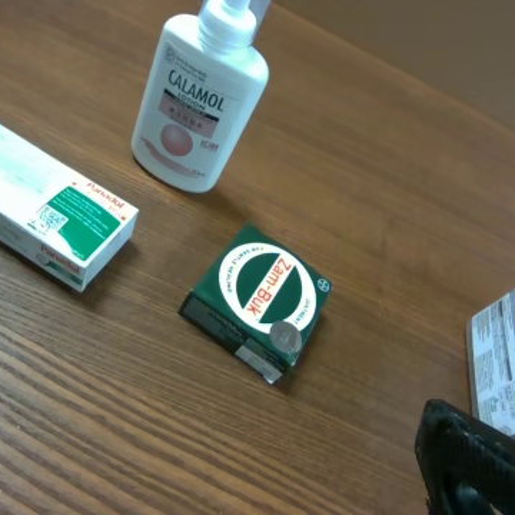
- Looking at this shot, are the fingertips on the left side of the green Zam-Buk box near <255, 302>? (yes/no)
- Yes.
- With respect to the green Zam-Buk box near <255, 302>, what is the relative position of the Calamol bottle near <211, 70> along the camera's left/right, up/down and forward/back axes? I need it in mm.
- Left by 23 millimetres; up by 119 millimetres; back by 1 millimetre.
